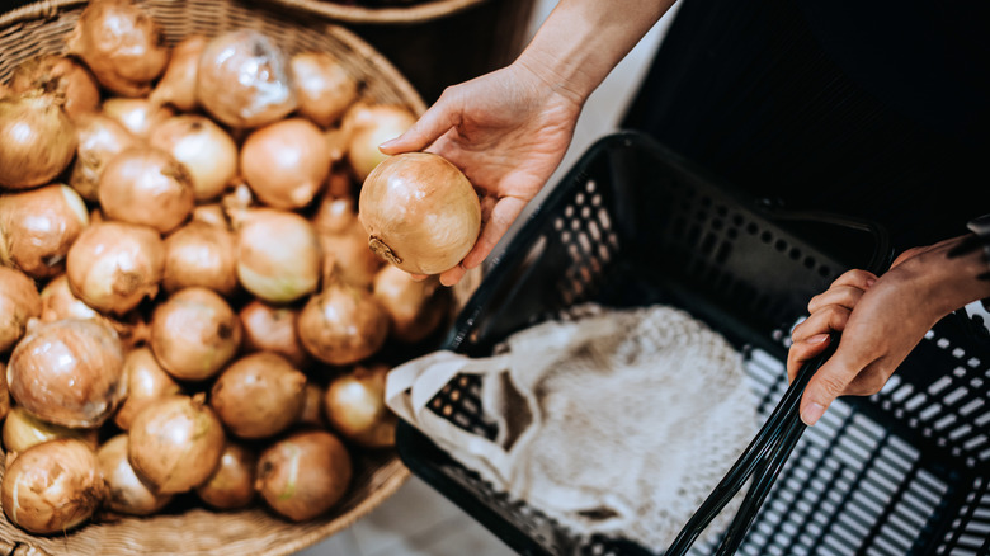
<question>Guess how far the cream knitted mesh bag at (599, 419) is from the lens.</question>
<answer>It's 62.6 centimetres away.</answer>
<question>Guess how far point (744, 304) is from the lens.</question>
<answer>It's 65.4 centimetres away.</answer>
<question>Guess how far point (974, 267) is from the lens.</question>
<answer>It's 35.0 centimetres away.</answer>
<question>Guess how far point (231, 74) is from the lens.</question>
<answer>It's 57.2 centimetres away.</answer>
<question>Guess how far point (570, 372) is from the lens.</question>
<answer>It's 64.4 centimetres away.</answer>
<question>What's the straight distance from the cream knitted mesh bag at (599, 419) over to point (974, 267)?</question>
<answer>About 33.9 centimetres apart.</answer>
